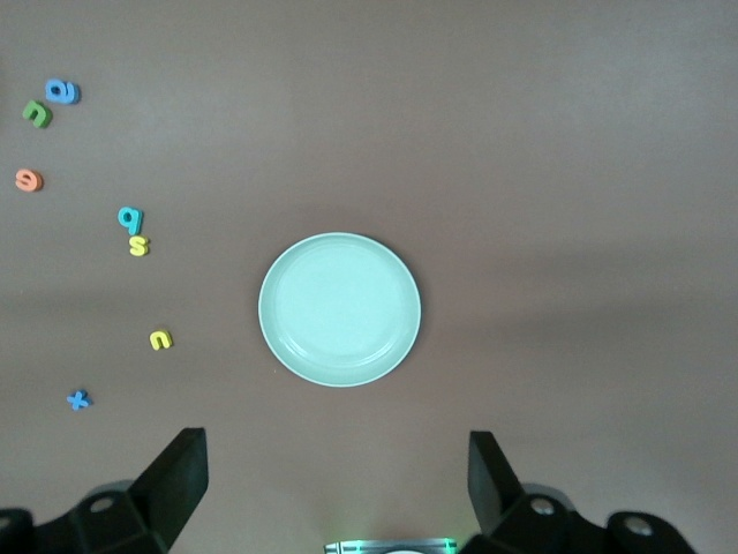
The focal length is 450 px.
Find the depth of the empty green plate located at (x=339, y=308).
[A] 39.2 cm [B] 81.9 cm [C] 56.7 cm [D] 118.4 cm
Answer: C
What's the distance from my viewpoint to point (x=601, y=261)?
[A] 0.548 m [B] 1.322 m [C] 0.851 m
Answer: A
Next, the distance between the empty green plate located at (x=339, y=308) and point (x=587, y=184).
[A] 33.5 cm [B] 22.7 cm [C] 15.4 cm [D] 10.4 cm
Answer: A
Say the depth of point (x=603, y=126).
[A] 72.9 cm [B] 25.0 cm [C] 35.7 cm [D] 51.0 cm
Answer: D
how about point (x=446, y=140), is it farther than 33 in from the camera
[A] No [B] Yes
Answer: A
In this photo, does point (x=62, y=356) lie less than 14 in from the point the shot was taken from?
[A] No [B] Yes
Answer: A
